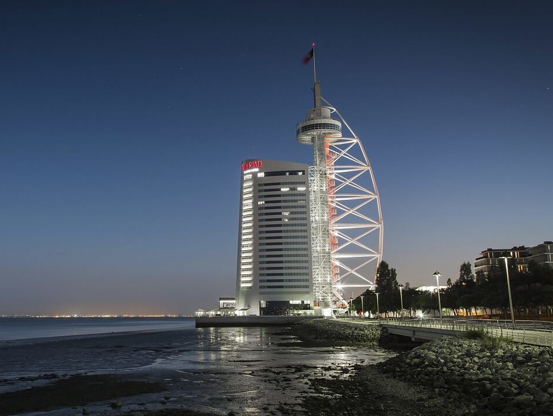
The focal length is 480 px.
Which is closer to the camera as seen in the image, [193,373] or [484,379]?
[484,379]

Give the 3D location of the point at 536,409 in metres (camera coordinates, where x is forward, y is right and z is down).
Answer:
(16.58, 9.07, 7.04)

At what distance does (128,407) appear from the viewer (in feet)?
75.2

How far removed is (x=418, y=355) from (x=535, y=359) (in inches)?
403

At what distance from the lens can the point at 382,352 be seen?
48.2m

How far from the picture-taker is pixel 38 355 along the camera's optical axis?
5834cm

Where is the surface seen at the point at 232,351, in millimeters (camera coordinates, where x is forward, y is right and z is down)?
(56054, -5197, 16898)

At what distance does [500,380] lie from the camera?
852 inches

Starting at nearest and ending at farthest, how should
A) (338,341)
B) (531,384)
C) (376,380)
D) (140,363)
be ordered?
(531,384) < (376,380) < (140,363) < (338,341)

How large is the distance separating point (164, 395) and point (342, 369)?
14.6m

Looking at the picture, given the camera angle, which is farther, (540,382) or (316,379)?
(316,379)

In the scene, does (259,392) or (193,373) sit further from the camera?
(193,373)

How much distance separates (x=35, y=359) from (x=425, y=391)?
45.2m

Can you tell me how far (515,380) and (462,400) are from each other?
2.64 meters

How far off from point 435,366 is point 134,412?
17.5 metres

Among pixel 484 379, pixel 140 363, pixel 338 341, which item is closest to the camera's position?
pixel 484 379

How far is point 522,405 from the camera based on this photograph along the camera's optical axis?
1750 cm

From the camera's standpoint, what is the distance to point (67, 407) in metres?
23.5

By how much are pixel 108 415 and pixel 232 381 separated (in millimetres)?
10805

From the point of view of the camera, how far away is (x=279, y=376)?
32457 mm

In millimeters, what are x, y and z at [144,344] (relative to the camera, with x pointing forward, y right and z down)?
(76573, -21097, 21944)

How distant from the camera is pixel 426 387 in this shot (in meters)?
25.0

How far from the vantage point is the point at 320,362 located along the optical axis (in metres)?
41.6
